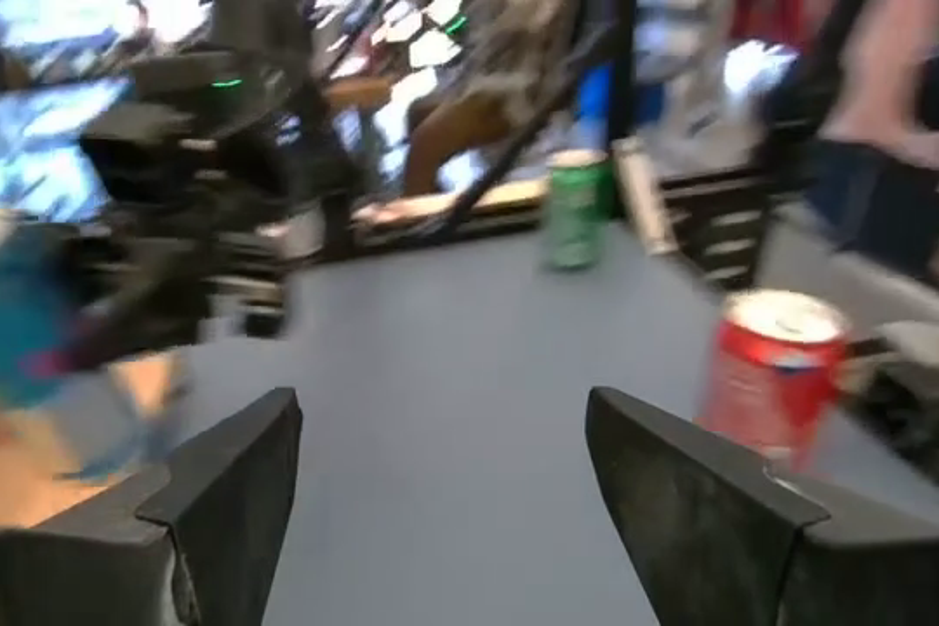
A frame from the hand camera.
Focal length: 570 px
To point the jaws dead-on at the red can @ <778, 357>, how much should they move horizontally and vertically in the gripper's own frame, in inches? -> Move 8.1 inches right and 2.8 inches down.
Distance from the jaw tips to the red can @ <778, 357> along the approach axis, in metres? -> Estimated 0.189 metres.
